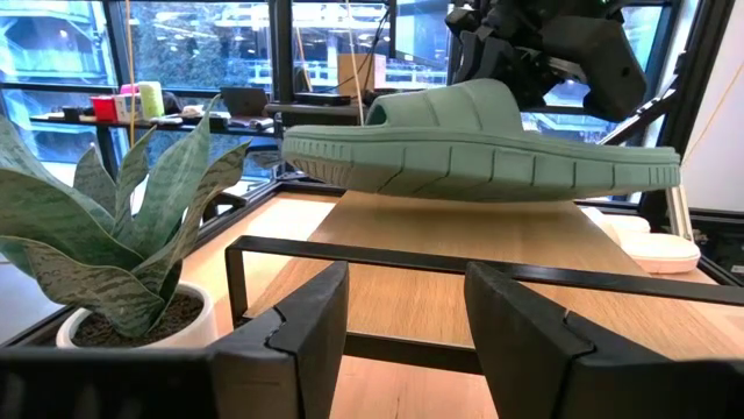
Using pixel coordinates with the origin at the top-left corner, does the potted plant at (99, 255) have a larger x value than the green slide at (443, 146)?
No.

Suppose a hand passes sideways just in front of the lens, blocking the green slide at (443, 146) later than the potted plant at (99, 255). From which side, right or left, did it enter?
Left.

